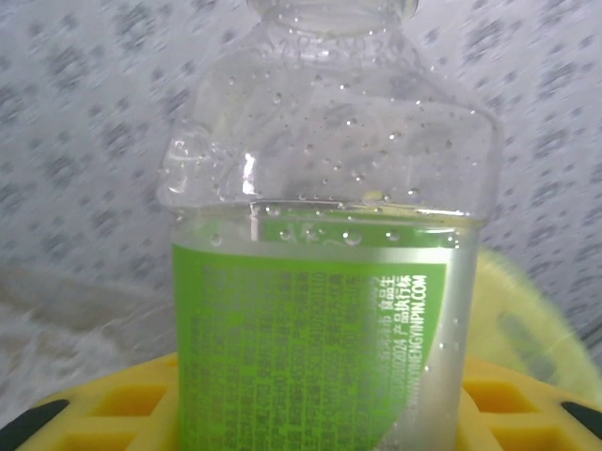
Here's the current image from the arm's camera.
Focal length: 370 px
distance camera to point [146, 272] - 56.3 cm
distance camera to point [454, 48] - 40.9 cm
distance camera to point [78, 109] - 40.9 cm
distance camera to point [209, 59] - 39.2 cm
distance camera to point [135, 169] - 46.0 cm
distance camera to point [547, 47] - 41.8 cm
